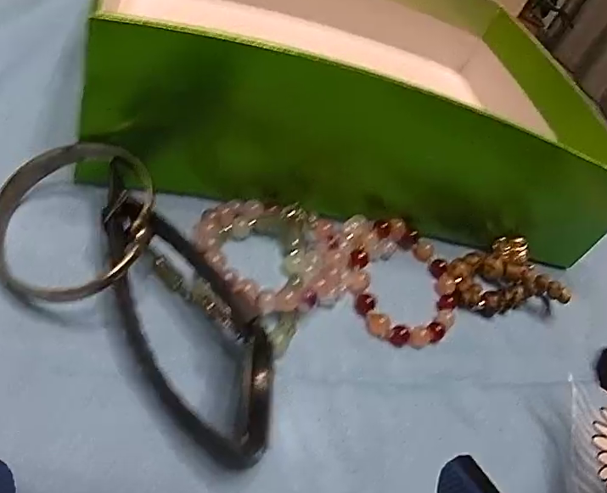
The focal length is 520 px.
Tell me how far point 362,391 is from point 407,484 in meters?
0.036

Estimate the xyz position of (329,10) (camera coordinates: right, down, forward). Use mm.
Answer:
(23, -170, 349)

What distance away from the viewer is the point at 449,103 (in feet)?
0.596

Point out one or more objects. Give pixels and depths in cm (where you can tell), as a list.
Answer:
- metal bangle [64, 223]
- brown bead bracelet [505, 282]
- green box [335, 155]: 19.6 cm
- pink bead bracelet [267, 266]
- black watch [199, 350]: 16.1 cm

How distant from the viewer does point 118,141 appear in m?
0.174

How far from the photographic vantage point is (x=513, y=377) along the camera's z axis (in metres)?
0.212

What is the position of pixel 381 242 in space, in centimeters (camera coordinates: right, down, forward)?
(3.3, -0.2, 22.2)

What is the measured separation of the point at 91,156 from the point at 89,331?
0.064 meters

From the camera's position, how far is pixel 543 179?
0.220 metres

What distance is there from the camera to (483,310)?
0.228 metres

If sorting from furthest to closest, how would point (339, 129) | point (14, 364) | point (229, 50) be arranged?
point (339, 129) → point (229, 50) → point (14, 364)

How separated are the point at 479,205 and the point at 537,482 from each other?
0.122m

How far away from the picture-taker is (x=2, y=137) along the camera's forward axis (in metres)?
0.185

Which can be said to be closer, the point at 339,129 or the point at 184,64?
the point at 184,64

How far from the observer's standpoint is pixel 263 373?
0.430ft

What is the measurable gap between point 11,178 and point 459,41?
34.5 centimetres

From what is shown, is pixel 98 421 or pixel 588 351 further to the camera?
pixel 588 351

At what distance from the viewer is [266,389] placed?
129 mm
